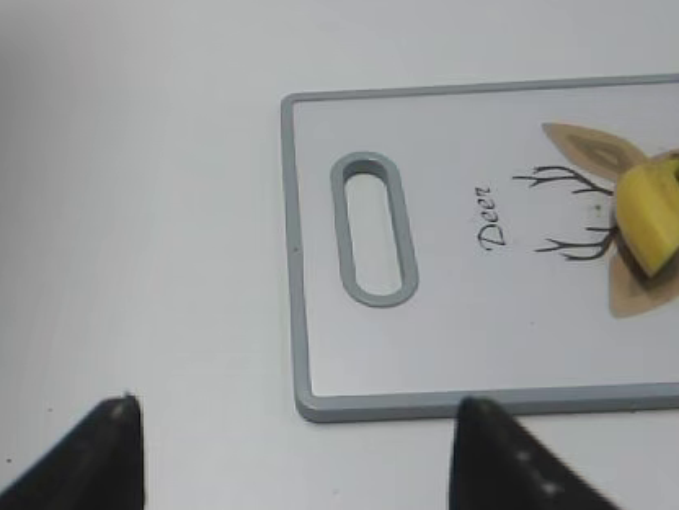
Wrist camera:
After spinning the image half a turn, is the banana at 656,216 on the right-hand side? Answer: no
If you covered the half of the photo that does show the banana, which half would stay visible, left or right? Answer: left
Going by the picture, should the cutting board at 514,301 be shifted left or right to make it more off-centre? Answer: right
